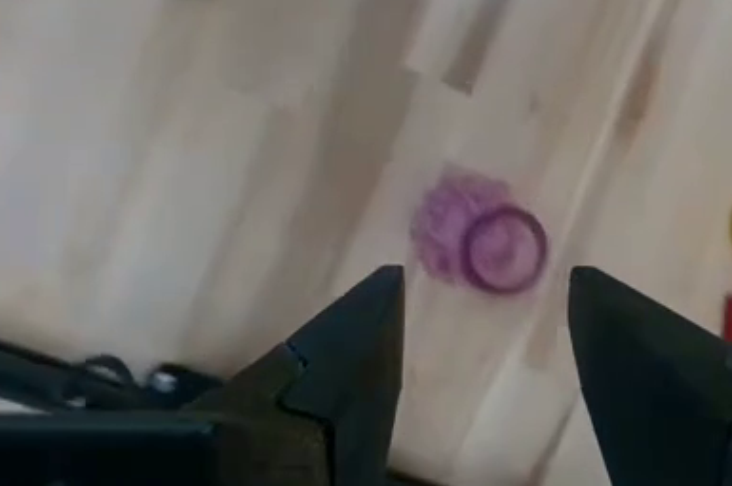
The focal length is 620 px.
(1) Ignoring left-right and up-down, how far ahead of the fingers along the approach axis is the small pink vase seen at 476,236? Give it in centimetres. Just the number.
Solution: 23.5
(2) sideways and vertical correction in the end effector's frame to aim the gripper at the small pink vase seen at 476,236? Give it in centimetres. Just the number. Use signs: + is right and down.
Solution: 1.1, 9.5
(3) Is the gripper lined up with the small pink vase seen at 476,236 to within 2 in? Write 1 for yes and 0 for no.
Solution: 0
